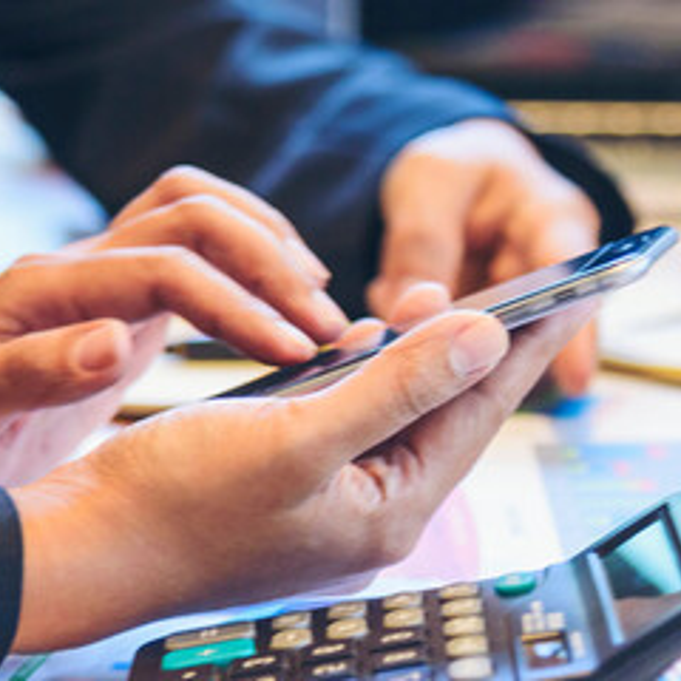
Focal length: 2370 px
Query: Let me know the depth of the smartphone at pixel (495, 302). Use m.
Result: 0.710 m
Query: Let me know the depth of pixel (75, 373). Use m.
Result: 0.723 m
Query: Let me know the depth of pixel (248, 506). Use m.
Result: 0.651 m
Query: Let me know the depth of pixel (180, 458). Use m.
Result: 0.656 m
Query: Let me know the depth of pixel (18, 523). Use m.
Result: 0.655 m
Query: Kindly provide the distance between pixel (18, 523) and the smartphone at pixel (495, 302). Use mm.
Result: 157 mm
